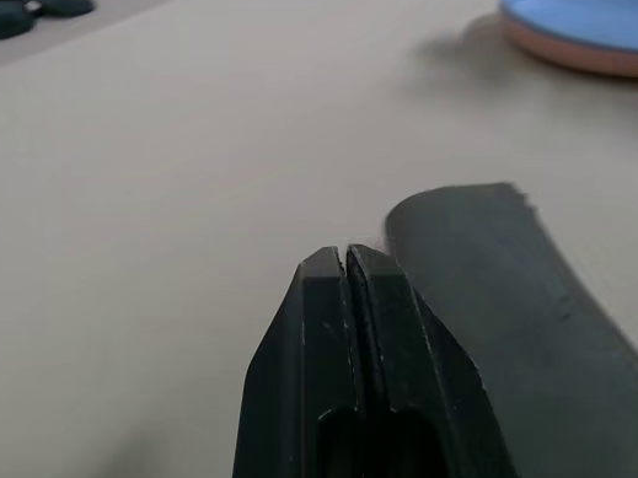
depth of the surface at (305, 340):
0.066m
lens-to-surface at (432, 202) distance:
0.237m
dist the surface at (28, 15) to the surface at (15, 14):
0.016m
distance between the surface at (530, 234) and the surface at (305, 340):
0.180m
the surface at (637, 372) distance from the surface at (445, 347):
0.136m
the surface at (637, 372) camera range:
0.167m
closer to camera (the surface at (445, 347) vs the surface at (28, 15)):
the surface at (445, 347)
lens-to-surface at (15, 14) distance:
0.452m
